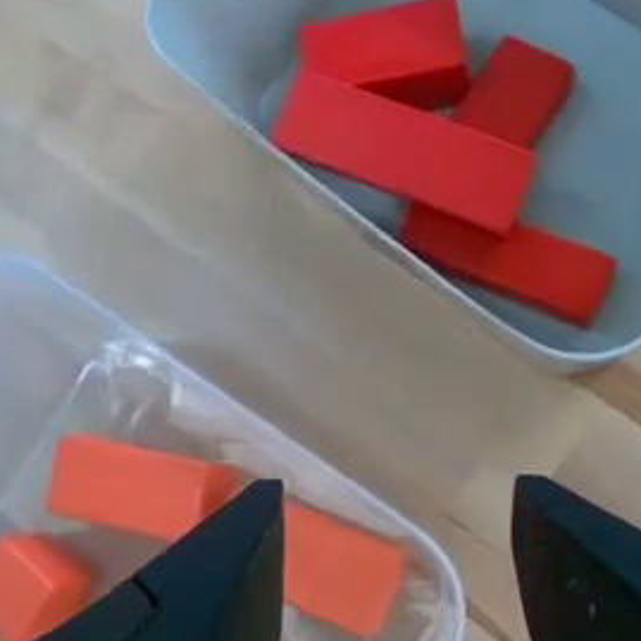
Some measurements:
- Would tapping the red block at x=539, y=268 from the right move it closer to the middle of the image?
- Yes.
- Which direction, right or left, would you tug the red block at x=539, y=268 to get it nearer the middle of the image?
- Left.
